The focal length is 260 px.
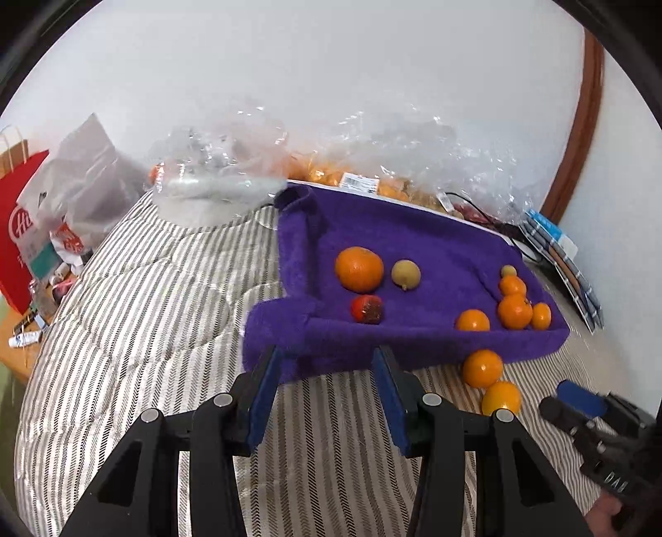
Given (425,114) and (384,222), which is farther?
(425,114)

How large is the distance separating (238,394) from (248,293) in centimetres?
12.8

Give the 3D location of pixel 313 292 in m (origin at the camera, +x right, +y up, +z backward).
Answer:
(-0.010, -0.005, -0.173)

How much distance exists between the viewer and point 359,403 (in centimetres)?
14.9

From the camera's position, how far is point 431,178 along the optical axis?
0.40 metres

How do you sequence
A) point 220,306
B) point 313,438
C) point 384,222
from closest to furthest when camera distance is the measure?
1. point 313,438
2. point 220,306
3. point 384,222

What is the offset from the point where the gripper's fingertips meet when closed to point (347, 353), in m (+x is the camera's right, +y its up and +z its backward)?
(0.013, -0.007, -0.020)

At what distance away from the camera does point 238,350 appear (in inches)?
6.26

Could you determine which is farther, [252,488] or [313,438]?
[313,438]

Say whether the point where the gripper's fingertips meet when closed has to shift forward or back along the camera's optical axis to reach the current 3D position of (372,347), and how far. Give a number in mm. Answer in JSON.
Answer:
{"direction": "forward", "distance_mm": 22}

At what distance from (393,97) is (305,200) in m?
0.33

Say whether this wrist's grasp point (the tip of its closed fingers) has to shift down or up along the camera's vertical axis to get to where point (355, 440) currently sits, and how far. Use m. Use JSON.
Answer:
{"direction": "down", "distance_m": 0.057}

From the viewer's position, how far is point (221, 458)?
0.05m

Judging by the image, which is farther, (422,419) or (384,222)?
(384,222)

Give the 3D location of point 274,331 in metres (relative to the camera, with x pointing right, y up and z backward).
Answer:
(-0.029, -0.025, -0.135)

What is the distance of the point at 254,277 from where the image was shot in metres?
0.21

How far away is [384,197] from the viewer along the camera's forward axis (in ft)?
1.10

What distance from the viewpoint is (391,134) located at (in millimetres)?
393

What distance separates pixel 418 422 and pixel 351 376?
9.5cm

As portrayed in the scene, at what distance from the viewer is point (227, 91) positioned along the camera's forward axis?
1.035 feet

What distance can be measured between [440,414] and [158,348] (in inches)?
6.62

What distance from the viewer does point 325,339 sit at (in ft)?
0.46

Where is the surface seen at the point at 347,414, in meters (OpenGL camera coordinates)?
(0.012, -0.079, -0.142)

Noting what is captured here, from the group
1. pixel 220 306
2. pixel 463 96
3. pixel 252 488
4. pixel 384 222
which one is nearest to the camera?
pixel 252 488

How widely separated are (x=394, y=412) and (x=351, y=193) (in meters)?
0.27

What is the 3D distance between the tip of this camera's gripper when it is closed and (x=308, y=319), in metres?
0.02

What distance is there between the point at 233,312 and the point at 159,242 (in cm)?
12.7
